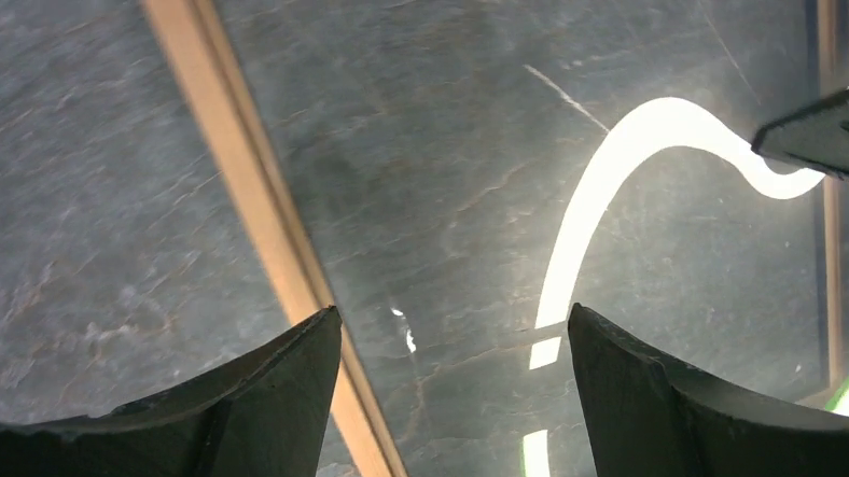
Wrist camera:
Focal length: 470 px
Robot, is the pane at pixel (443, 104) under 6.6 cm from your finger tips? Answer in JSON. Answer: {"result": false}
